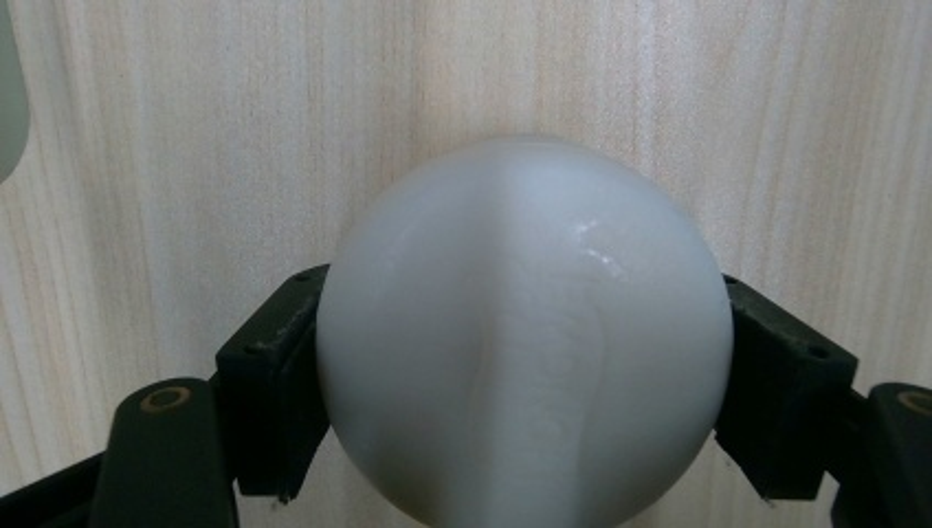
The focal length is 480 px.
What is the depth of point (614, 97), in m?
0.10
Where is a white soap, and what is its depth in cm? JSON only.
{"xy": [526, 313], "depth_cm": 6.4}
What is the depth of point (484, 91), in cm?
9.6
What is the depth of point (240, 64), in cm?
9.4
